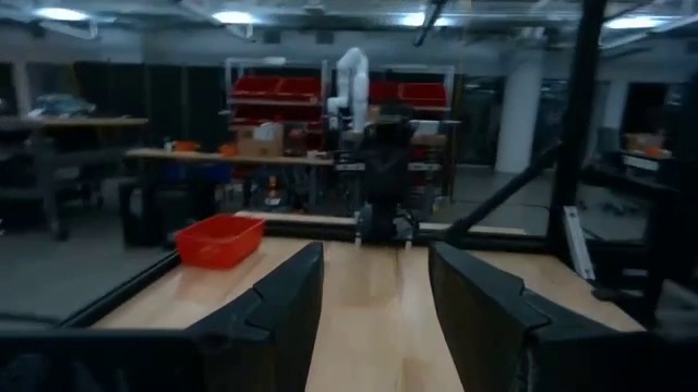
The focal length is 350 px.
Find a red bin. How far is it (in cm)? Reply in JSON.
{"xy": [214, 248], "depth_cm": 59.9}
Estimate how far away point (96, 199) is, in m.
3.85
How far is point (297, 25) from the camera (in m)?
4.49
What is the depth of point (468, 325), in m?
0.08
